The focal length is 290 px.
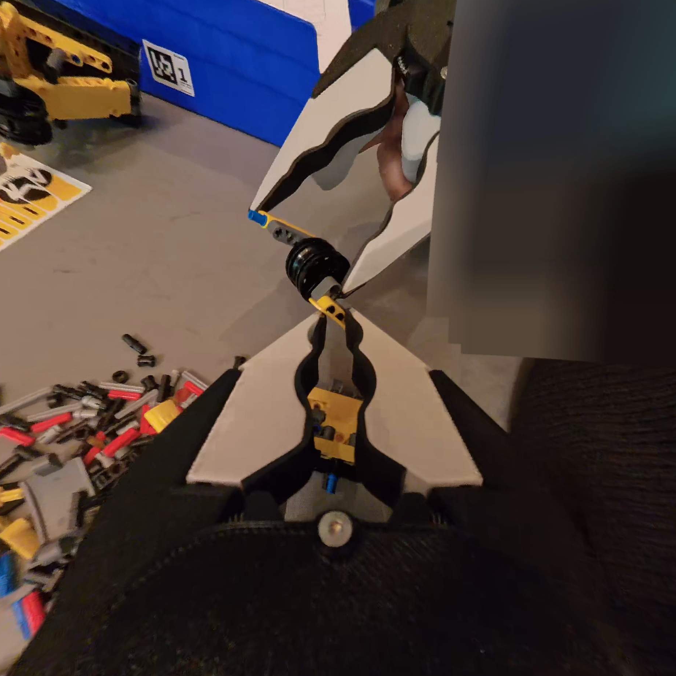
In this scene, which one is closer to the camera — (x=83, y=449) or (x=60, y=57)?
(x=83, y=449)

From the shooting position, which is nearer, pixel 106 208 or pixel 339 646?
pixel 339 646

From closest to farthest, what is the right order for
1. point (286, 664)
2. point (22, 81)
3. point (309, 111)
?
point (286, 664), point (309, 111), point (22, 81)

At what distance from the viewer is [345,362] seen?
0.696 feet

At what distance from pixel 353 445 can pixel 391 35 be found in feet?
0.70

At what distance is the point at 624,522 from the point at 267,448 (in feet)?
0.58

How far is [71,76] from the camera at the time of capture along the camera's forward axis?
229 mm

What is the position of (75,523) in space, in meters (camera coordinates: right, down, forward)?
(-0.123, 0.087, 0.138)

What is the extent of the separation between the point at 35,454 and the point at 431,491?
193mm

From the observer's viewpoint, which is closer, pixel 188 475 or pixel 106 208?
pixel 188 475

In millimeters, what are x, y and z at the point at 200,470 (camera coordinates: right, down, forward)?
(-31, 30, 65)

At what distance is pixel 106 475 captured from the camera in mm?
148

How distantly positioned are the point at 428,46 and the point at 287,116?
17.4 centimetres

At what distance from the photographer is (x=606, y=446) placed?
15.5 centimetres

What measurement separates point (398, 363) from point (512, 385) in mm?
183

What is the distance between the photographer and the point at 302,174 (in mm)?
159

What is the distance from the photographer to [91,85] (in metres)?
0.22

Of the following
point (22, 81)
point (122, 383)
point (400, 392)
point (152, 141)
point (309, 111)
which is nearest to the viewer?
point (400, 392)

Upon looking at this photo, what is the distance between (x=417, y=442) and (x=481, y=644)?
0.04 metres

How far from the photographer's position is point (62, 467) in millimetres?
145

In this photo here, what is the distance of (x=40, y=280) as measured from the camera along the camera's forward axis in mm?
193

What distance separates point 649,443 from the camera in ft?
0.47

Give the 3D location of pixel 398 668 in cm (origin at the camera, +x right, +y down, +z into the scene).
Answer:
(0.8, 4.3, 3.7)
